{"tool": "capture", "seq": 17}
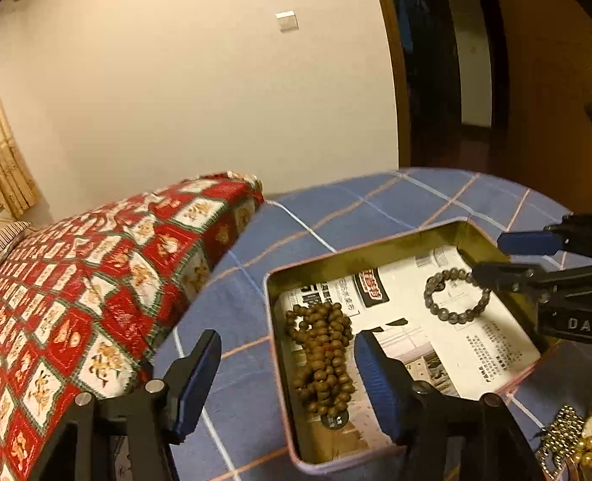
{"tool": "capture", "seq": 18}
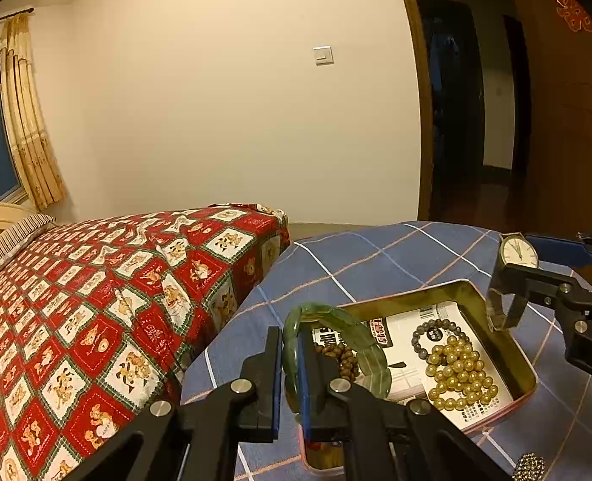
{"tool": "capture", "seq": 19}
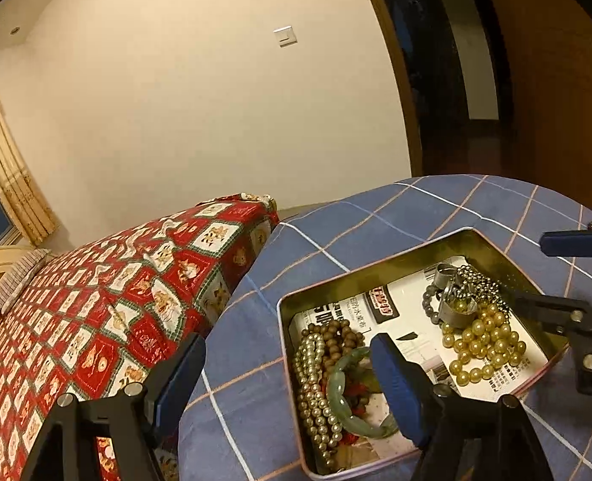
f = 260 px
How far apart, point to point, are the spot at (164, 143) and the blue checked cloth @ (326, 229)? 149 cm
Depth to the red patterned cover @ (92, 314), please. 36 cm
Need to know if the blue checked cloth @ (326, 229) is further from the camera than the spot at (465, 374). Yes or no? Yes
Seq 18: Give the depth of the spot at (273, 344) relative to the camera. 10 cm
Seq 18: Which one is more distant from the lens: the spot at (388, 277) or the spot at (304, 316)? The spot at (388, 277)
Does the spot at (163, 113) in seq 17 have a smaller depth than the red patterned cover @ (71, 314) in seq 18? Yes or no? No
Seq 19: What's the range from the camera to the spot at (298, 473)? 12 cm
